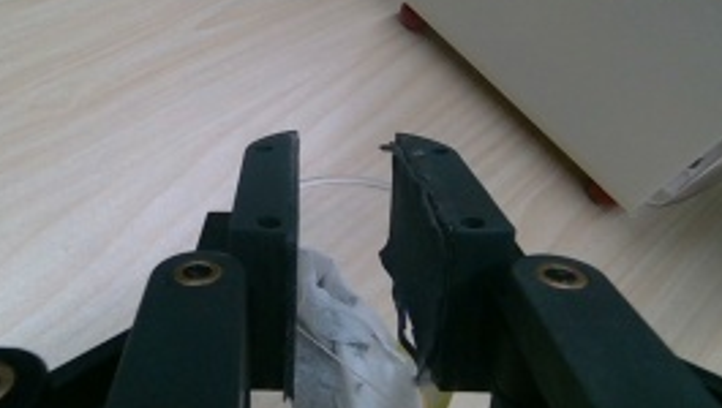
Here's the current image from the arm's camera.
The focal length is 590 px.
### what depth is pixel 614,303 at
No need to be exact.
3 in

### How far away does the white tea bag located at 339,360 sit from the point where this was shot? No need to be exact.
6 in

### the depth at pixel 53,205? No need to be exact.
8 in

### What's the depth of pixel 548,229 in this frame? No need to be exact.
10 in

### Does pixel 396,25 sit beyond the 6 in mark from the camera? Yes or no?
Yes

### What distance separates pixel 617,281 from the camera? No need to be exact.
10 in

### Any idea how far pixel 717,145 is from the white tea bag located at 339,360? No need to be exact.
7 in

